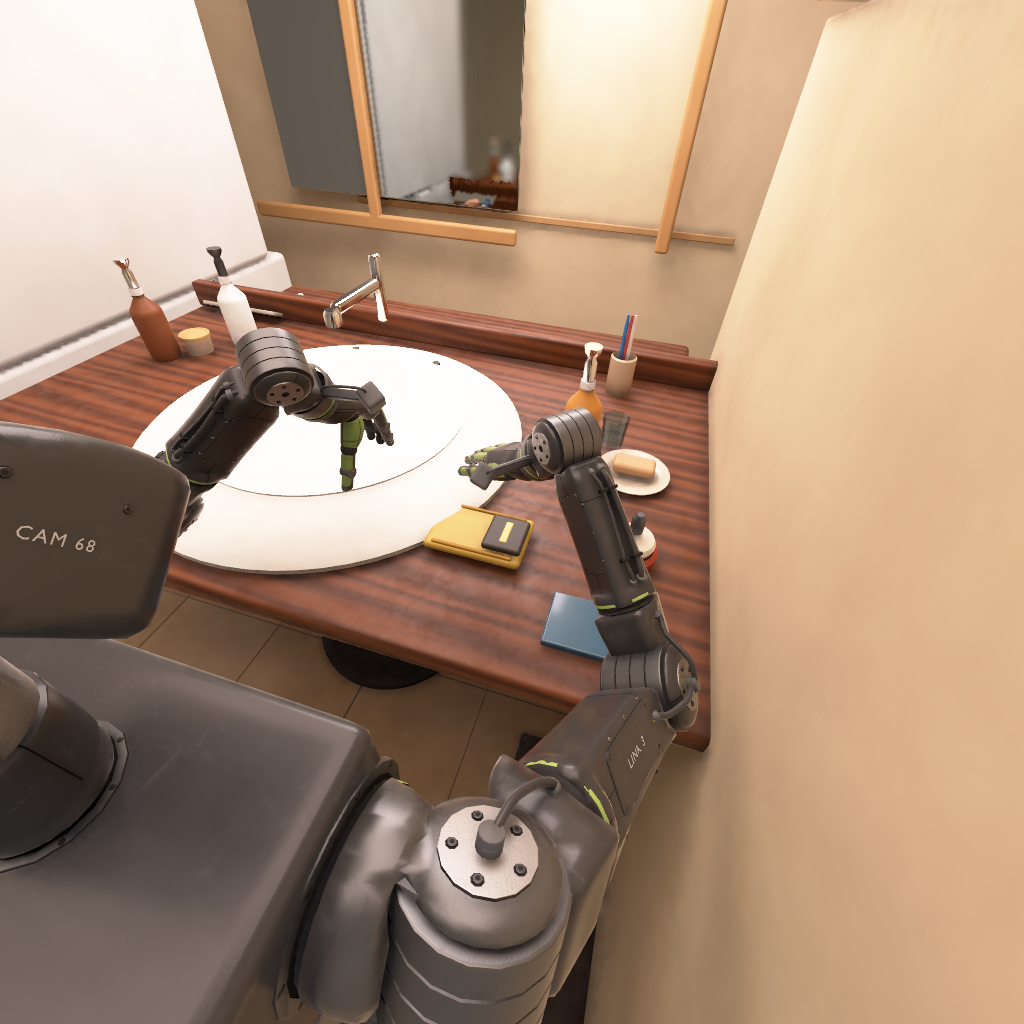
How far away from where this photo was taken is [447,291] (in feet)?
8.61

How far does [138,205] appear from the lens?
1520 millimetres

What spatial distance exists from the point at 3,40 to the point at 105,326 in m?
0.67

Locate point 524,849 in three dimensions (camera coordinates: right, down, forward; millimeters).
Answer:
(7, 185, 257)

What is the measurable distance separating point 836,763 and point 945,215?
1.425ft

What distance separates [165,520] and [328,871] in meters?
0.19

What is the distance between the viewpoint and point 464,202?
7.280 ft

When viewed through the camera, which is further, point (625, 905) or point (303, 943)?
point (625, 905)

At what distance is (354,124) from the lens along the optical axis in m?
2.14

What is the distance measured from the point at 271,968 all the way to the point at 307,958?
1.8 centimetres

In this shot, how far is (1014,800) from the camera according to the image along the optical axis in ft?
0.70

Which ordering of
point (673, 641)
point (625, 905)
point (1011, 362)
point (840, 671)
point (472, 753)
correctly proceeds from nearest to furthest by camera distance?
point (1011, 362), point (840, 671), point (673, 641), point (625, 905), point (472, 753)

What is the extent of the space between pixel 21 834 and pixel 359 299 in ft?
3.45

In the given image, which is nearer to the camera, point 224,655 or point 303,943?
point 303,943

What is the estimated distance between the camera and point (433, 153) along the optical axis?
83.62 inches

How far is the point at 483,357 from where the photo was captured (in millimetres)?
1423

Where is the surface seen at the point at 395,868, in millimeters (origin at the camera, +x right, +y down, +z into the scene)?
(-59, 180, 238)

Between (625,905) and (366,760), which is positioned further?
(625,905)

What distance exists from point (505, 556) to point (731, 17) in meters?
2.17

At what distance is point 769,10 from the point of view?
5.349 feet

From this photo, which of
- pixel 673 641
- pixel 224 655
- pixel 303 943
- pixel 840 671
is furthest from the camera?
pixel 224 655

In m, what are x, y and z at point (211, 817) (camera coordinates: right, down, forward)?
(-0.148, 0.151, 0.232)

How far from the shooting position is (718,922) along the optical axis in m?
0.48
